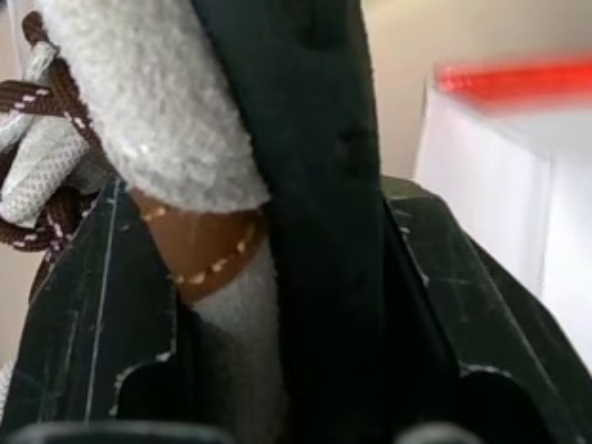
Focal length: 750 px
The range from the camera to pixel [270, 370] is seven centimetres.
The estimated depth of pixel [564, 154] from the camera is twenty-eight centimetres.
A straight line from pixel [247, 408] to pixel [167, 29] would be three centimetres long.
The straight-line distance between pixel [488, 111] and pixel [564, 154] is six centimetres.
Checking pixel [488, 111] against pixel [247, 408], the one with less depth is pixel [247, 408].
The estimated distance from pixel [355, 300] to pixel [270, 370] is one centimetre.
